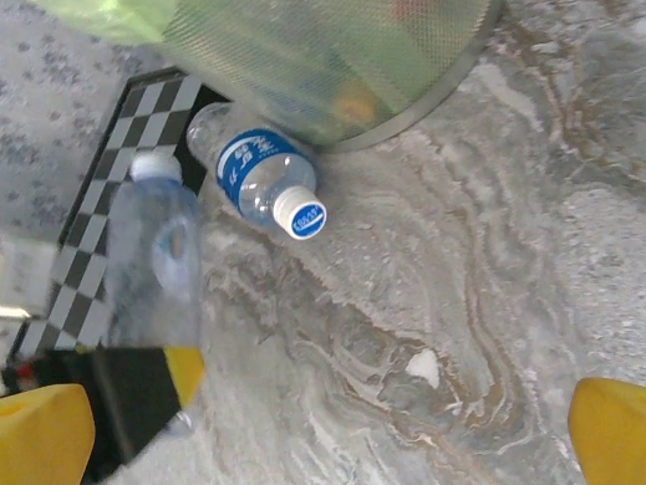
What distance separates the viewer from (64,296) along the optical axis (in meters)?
0.498

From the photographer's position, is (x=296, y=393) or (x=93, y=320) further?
(x=93, y=320)

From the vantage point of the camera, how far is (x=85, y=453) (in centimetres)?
9.5

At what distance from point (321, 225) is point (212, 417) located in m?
0.165

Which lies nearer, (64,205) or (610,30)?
(610,30)

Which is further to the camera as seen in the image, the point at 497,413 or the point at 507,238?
the point at 507,238

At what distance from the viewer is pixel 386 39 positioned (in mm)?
270

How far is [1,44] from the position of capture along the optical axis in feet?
1.853

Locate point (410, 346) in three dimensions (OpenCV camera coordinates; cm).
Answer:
(5.0, 5.9, 28.1)

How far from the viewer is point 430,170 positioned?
31.3 centimetres

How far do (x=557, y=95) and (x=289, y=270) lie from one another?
211 millimetres

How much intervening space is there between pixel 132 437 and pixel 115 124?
1.426ft

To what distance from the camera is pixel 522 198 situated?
26.7 cm

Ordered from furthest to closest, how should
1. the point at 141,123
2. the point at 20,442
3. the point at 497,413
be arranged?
the point at 141,123
the point at 497,413
the point at 20,442

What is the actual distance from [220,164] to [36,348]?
30.6 centimetres

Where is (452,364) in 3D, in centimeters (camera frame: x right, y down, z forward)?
(6.9, 6.5, 26.2)

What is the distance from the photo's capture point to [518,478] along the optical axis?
0.225 metres

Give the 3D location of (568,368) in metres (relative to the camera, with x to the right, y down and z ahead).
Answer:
(0.114, 0.059, 0.226)

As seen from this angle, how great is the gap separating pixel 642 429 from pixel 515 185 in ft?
0.707

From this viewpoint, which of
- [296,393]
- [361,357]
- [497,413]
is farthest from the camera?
[296,393]

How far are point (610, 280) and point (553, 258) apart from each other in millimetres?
28

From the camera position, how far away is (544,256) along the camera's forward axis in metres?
0.249

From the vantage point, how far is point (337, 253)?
0.340 meters
